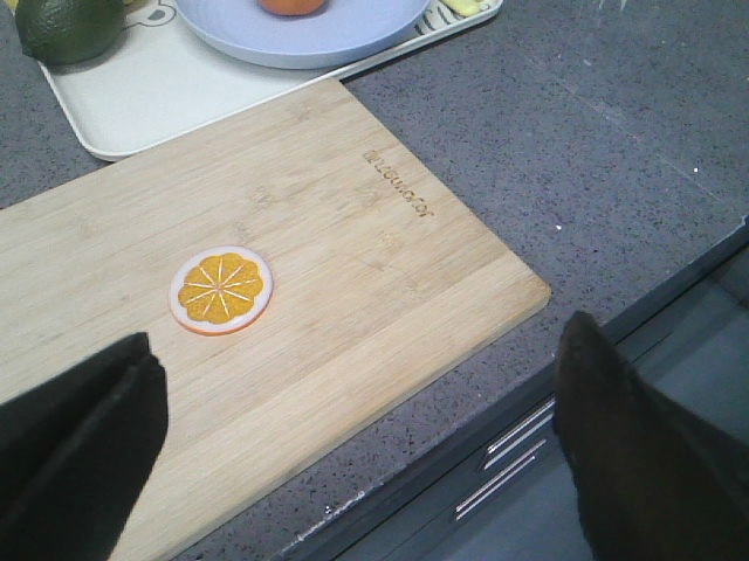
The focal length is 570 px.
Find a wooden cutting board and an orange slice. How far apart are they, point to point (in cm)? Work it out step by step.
Wooden cutting board: pixel (281, 292), depth ≈ 32.9 cm
Orange slice: pixel (221, 291), depth ≈ 32.5 cm
Difference across the image ≈ 3.3 cm
Depth difference = 32.9 - 32.5 = 0.4 cm
Distance = √(difference across the image² + depth difference²) = √(3.3² + 0.4²) = 3.3 cm
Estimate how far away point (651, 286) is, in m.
0.346
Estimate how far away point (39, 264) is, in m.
0.337
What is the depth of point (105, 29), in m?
0.451
